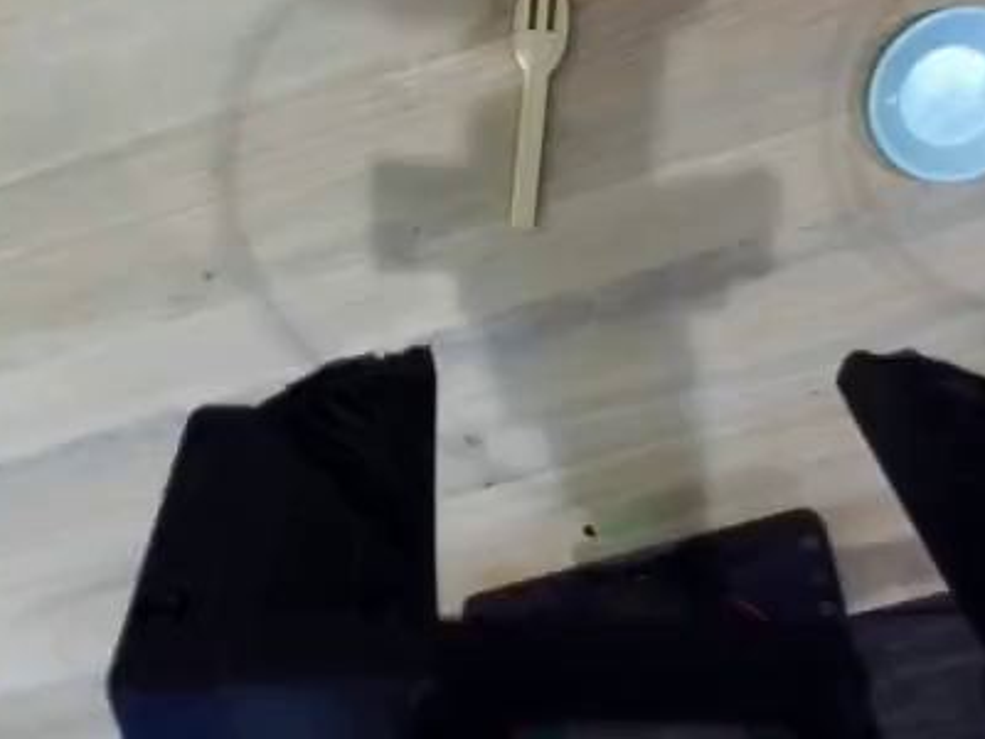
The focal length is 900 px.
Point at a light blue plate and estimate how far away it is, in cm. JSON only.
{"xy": [961, 77], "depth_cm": 41.5}
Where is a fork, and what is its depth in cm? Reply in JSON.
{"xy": [545, 1], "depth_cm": 41.6}
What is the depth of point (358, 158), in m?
0.441
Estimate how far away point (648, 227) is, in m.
0.443
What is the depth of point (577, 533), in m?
0.485
